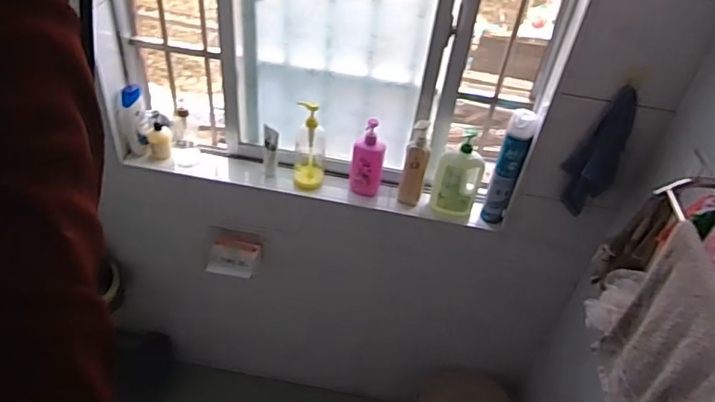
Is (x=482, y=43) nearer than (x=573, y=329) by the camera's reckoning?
No

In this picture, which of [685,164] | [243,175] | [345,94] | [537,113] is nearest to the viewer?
[685,164]

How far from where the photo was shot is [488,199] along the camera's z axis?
5.003 feet

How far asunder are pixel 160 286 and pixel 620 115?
1.584 metres

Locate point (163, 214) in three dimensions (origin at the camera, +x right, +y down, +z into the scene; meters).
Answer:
(-0.660, 0.044, 1.830)

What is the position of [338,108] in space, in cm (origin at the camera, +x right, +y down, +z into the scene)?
(-5.5, -26.5, 154.5)

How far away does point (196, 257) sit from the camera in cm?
191.4

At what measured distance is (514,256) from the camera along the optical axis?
161.4cm

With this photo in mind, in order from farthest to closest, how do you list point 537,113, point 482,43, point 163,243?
point 482,43 → point 163,243 → point 537,113

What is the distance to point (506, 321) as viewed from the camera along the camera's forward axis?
68.34 inches

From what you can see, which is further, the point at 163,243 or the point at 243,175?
the point at 163,243

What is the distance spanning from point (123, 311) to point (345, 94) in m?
1.156

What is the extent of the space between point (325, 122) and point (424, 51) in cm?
35.9

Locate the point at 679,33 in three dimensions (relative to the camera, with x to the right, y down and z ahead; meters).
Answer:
(0.671, -0.350, 1.122)

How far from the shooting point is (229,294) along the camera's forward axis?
1.988m

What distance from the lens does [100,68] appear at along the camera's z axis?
1428 mm

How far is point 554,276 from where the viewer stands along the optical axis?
155.2cm

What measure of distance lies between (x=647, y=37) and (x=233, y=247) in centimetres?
125.8

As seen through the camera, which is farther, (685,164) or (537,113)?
(537,113)

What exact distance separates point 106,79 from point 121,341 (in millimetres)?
1025

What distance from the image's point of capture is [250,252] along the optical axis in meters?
1.701

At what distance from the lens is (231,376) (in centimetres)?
208.5

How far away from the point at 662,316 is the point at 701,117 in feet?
1.494
